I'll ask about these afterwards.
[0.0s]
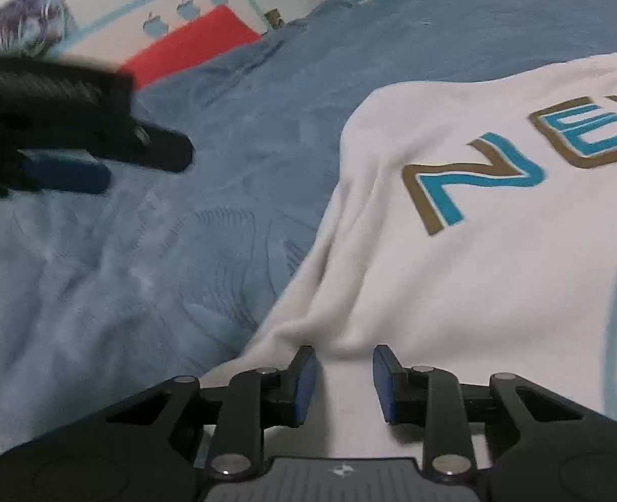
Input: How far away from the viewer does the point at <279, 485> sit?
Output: Roughly 53 millimeters.
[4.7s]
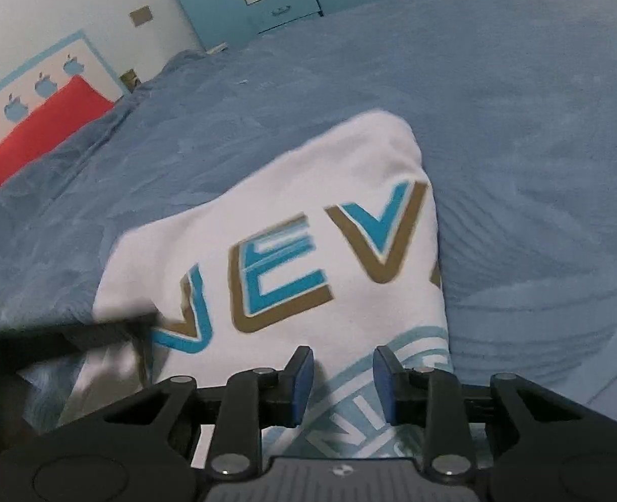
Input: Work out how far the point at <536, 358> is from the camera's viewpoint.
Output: It's roughly 137 millimeters from the lens.
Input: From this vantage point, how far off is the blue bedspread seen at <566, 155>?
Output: Roughly 216 millimeters.
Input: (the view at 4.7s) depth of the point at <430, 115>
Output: 325 millimeters.
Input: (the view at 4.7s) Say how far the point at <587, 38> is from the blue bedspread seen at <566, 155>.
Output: My estimate is 328 millimeters.
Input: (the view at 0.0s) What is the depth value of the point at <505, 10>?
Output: Roughly 533 millimeters from the viewpoint.
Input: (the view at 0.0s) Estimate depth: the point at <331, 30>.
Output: Roughly 884 millimeters.
